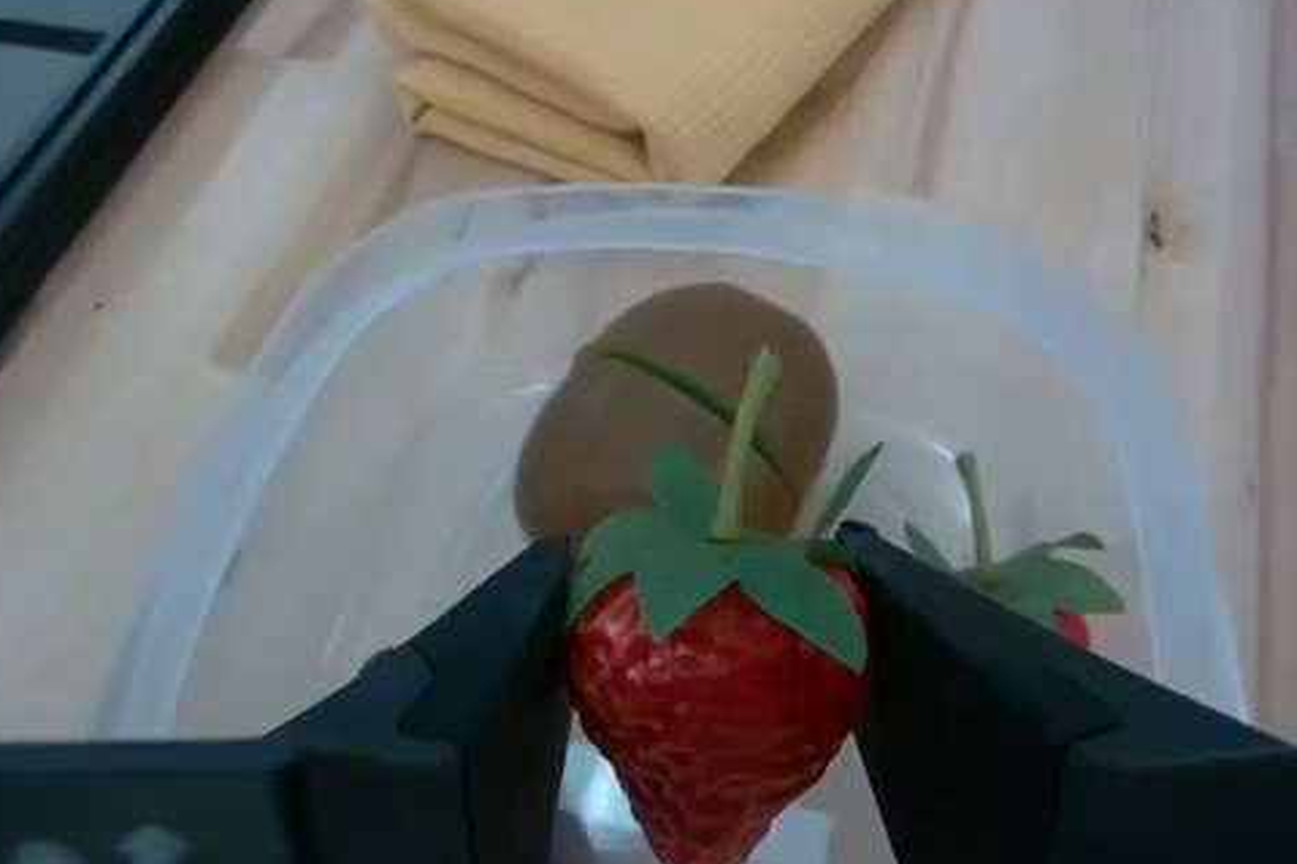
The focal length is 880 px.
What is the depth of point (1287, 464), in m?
0.176
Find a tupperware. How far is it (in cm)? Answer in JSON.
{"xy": [342, 521], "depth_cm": 20.5}
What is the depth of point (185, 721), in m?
0.188
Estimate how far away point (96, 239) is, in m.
0.272
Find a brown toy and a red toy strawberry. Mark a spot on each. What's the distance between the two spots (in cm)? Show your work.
Brown toy: pixel (697, 329), depth ~ 15.1 cm
Red toy strawberry: pixel (721, 640), depth ~ 8.1 cm
Gap across the image ~ 3.6 cm
Depth gap = 15.1 - 8.1 = 7.0 cm
Straight-line distance = sqrt(gap across the image**2 + depth gap**2) = sqrt(3.6**2 + 7.0**2) = 7.9 cm
